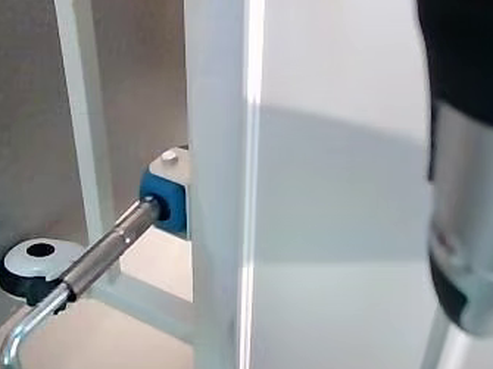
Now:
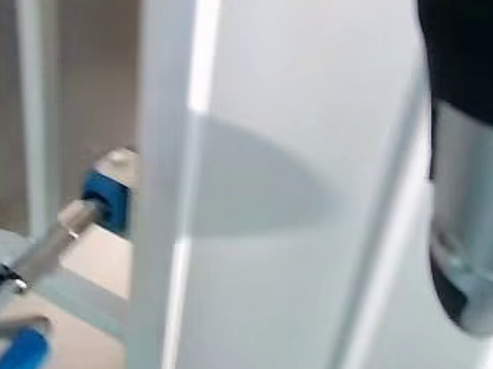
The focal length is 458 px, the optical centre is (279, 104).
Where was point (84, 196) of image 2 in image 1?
[142, 198]
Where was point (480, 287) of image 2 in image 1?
on the gripper
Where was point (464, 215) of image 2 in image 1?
on the gripper
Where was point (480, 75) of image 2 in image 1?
on the gripper
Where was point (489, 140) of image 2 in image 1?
on the gripper
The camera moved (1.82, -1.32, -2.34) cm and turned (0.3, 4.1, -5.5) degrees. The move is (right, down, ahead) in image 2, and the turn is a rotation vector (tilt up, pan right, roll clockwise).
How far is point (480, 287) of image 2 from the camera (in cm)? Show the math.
In image 1: it moves with the camera, so can't triangulate
Depth ≈ 8.2 cm
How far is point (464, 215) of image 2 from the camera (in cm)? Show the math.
In image 1: it moves with the camera, so can't triangulate
Depth ≈ 7.7 cm
